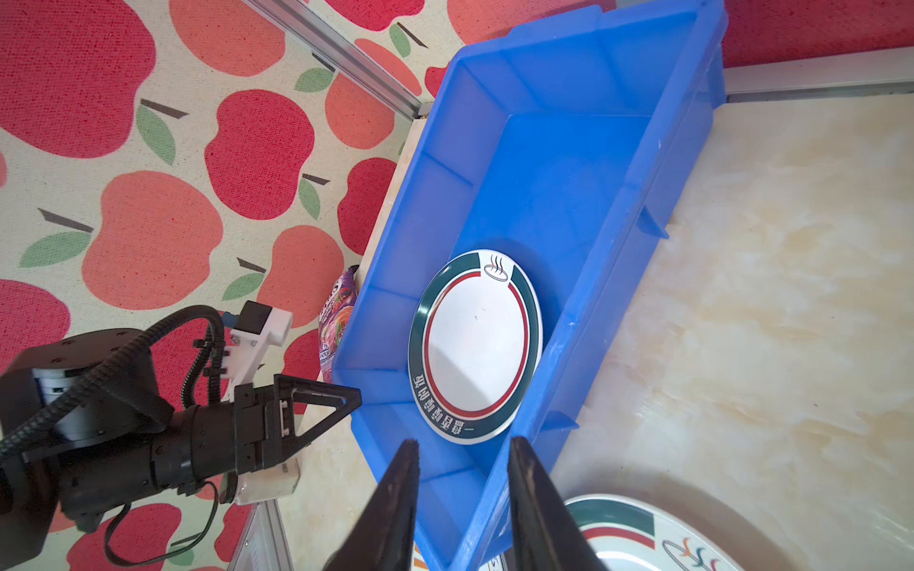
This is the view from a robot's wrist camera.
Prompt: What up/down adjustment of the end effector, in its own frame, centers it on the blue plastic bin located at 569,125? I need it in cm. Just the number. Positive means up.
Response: 6.6

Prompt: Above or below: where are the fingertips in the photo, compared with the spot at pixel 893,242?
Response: Below

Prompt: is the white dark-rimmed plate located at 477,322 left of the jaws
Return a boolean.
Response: False

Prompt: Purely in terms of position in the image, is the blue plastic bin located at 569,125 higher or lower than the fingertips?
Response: Higher

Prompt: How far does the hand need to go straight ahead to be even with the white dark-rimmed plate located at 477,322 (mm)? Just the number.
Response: 214

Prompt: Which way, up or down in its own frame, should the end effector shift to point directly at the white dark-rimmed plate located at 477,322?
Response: down

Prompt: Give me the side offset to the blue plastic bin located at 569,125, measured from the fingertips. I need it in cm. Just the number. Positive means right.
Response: 11.3

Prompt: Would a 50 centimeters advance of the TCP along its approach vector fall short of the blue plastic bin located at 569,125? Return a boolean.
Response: False

